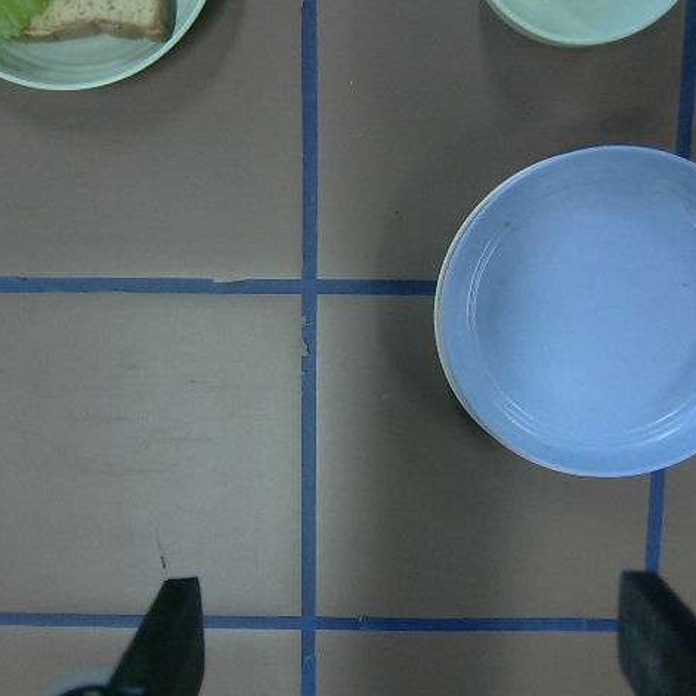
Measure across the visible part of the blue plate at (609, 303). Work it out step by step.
Physical size ≈ 20.4 cm
Edge pixels: (609, 147), (609, 475)
Apparent size = 475 - 147 = 328 px
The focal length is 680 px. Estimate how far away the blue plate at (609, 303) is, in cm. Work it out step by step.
Distance from the camera = focal length * physical size / apparent size = 680 * 20.4 / 328 = 42.3 cm
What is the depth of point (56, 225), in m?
0.456
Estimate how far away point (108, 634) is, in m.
0.495
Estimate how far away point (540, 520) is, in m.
0.482
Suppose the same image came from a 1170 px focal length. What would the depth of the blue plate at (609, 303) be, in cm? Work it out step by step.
Distance from the camera = focal length * physical size / apparent size = 1170 * 20.4 / 328 = 72.8 cm
